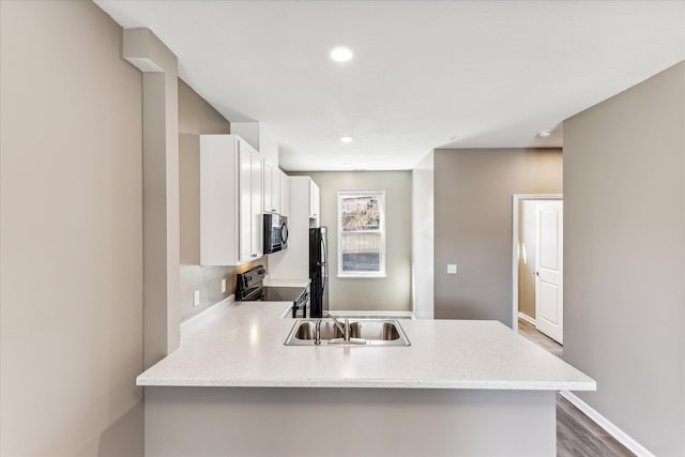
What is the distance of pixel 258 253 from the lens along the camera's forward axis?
2.86 m

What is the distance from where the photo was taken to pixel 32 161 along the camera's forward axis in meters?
1.18

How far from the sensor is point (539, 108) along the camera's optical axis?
2.88 m

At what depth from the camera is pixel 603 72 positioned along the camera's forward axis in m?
2.19

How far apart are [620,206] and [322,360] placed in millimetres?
2489

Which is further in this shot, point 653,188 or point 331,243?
point 331,243

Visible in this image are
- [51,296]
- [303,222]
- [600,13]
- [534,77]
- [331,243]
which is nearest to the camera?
[51,296]

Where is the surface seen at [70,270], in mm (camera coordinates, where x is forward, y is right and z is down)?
(1335, -1066, 163)

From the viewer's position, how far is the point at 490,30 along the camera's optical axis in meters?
1.68

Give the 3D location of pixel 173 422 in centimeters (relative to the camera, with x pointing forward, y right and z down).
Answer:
(174, -86, 99)

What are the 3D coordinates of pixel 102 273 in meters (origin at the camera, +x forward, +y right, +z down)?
(1.50, -1.06, 0.20)

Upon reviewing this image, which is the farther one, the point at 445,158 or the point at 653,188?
the point at 445,158

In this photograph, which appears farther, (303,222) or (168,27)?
(303,222)

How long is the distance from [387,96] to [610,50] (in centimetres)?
132

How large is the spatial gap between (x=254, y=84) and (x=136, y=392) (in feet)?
6.36

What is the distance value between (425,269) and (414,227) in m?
0.97

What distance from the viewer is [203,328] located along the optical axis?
2.36 metres

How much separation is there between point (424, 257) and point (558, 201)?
2064mm

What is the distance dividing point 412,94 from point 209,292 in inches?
84.6

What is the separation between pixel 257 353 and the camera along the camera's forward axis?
1854 millimetres

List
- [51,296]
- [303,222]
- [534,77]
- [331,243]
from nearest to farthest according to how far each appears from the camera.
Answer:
[51,296], [534,77], [303,222], [331,243]

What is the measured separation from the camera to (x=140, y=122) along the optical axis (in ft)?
5.75

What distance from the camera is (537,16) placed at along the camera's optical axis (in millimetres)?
1568
